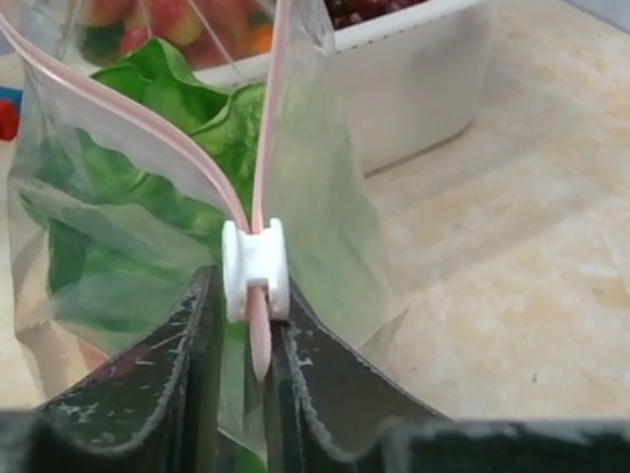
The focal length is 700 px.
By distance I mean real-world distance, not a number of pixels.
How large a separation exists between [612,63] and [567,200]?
20.7 cm

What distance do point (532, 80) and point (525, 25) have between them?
0.109 meters

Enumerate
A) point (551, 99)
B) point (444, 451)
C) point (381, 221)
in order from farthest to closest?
point (551, 99)
point (381, 221)
point (444, 451)

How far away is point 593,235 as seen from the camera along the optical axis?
0.500 m

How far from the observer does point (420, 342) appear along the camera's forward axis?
439 mm

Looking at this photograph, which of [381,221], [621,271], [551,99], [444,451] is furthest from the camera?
[551,99]

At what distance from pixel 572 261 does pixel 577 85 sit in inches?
8.76

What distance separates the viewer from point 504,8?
74.2 centimetres

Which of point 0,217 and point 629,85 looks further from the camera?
point 629,85

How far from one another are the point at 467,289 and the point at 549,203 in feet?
0.359

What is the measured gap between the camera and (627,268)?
476 mm

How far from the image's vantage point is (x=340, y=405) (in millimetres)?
83

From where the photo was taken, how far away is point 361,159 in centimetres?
52.9

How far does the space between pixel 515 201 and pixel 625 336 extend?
0.128 m

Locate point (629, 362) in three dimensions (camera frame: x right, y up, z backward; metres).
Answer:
(0.181, -0.072, -0.424)

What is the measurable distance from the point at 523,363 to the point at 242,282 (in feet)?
1.102

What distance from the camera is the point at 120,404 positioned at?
80 mm

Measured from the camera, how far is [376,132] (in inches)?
20.20

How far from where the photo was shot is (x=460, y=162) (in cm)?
56.1

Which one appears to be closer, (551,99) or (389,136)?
(389,136)

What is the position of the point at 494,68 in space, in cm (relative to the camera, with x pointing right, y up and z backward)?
(16.7, 15.7, -65.9)

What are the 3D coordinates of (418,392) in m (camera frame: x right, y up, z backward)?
(0.058, -0.088, -0.413)

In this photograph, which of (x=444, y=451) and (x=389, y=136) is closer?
(x=444, y=451)
